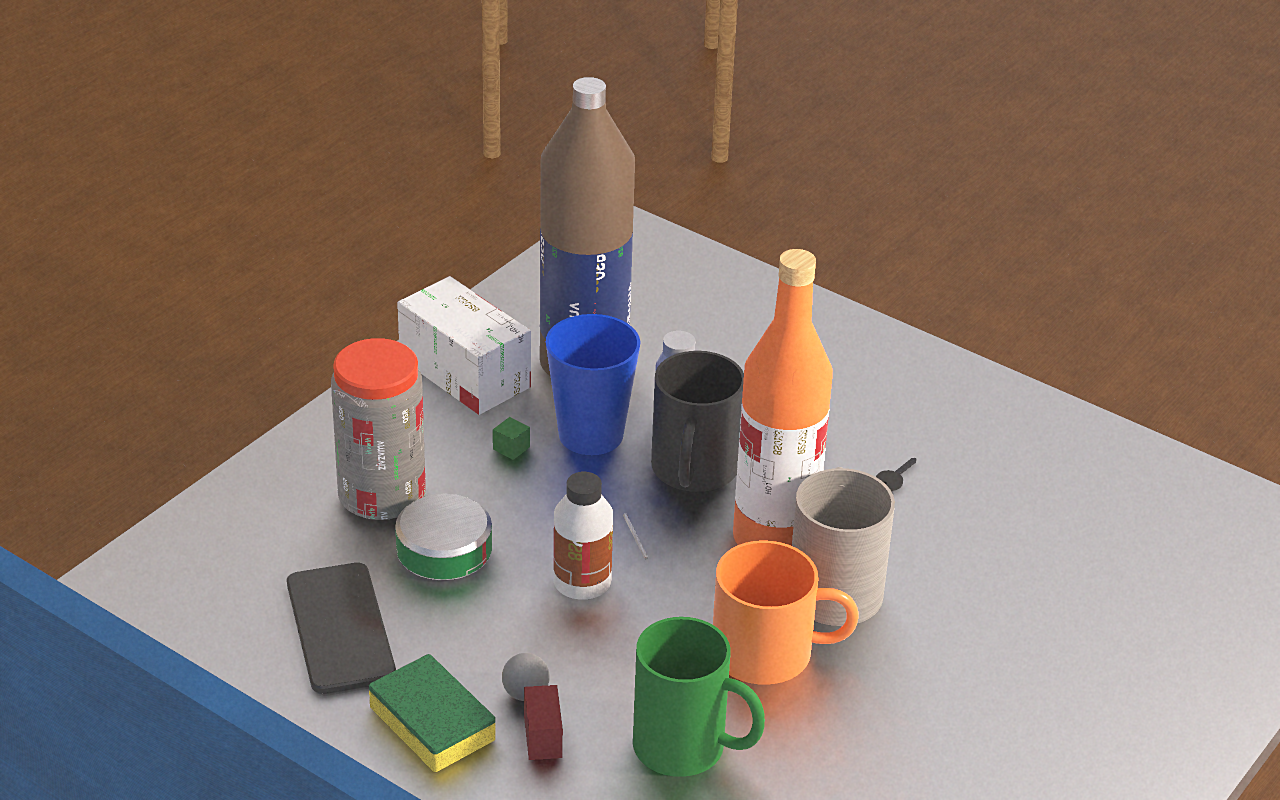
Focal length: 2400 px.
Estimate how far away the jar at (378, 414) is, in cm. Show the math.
True size ≈ 16.6 cm
Endpoints: (373, 338), (385, 519)
Size in pixels = √((385 − 373)² + (519 − 338)²) = 181 px
Depth = focal length × true size / size in pixels = 2400 × 16.6 / 181 = 220.1 cm
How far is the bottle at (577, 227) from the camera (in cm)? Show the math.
True size ≈ 8.6 cm
Endpoints: (540, 227), (632, 227)
Size in pixels = 632 − 540 = 92 px
Depth = focal length × true size / size in pixels = 2400 × 8.6 / 92 = 224.3 cm
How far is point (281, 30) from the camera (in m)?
4.308
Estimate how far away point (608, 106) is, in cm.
413.3
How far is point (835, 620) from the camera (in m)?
2.078
